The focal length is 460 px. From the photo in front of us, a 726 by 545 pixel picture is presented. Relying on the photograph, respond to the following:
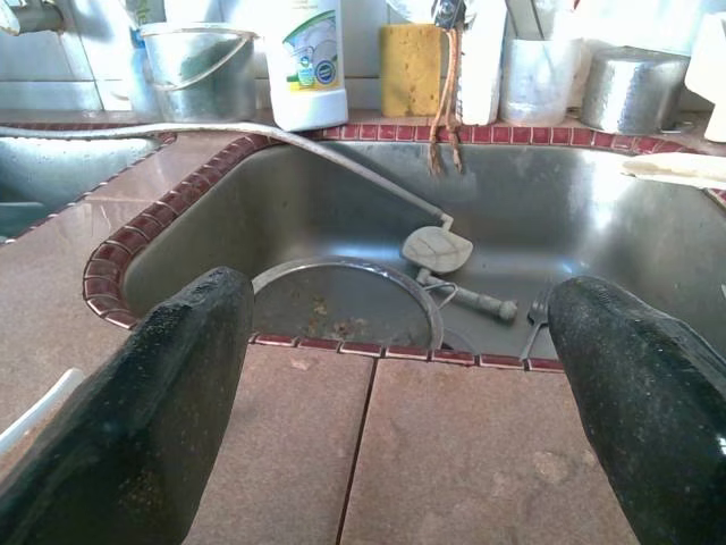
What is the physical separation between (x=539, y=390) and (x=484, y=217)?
0.34m

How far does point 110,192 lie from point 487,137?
1.113ft

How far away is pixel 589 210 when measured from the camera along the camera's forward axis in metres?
0.45

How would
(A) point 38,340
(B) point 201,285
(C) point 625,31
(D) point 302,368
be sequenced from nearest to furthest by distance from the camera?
(B) point 201,285 → (D) point 302,368 → (A) point 38,340 → (C) point 625,31

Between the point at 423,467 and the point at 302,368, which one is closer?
the point at 423,467

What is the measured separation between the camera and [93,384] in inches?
2.39

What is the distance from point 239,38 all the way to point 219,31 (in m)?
0.02

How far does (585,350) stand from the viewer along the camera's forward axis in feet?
0.28

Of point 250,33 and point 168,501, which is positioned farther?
point 250,33

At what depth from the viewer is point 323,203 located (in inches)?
19.61

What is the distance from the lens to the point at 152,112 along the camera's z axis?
0.52 metres

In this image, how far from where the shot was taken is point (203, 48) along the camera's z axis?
435mm

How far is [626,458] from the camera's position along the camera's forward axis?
7.3cm

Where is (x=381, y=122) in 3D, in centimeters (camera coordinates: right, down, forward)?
(2.3, -15.1, 48.2)

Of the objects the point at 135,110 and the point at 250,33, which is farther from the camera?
the point at 135,110

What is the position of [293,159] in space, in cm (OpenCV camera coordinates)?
(-6.9, -10.9, 47.2)

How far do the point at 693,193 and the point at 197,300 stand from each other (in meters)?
0.39

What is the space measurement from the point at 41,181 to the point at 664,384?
0.67 metres

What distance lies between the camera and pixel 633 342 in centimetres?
7.2

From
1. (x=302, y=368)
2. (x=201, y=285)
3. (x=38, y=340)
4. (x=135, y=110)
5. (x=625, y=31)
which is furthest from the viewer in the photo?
(x=135, y=110)

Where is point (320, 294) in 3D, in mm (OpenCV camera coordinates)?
(-37, 27, 427)

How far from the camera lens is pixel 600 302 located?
0.09 meters

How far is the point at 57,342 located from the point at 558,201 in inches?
17.00
